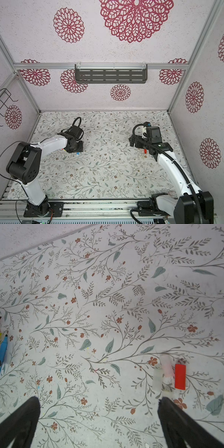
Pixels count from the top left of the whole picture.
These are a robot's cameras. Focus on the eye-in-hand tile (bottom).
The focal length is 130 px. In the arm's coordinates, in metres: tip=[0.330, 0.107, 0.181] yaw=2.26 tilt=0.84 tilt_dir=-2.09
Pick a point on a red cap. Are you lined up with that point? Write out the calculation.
Red cap: at (180, 376)
Spot straight below the gripper: (130, 386)
Error right in the picture ≈ 0.086 m
Error up in the picture ≈ 0.018 m
Picture right, in the arm's axes = (cos(yaw), sin(yaw)) = (cos(2.26), sin(2.26)) = (-0.636, 0.772)
Picture up, in the arm's axes = (-sin(yaw), cos(yaw)) = (-0.772, -0.636)
Move = error right · picture right + error up · picture up = 0.086 · (-0.636, 0.772) + 0.018 · (-0.772, -0.636) = (-0.069, 0.055) m
Goal = tip + move = (0.330, 0.107) + (-0.069, 0.055) = (0.261, 0.162) m
Distance to move = √((-0.069)² + 0.055²) = 0.088 m
Lined up (within 0.02 m)? 0.088 ≥ 0.02, so no
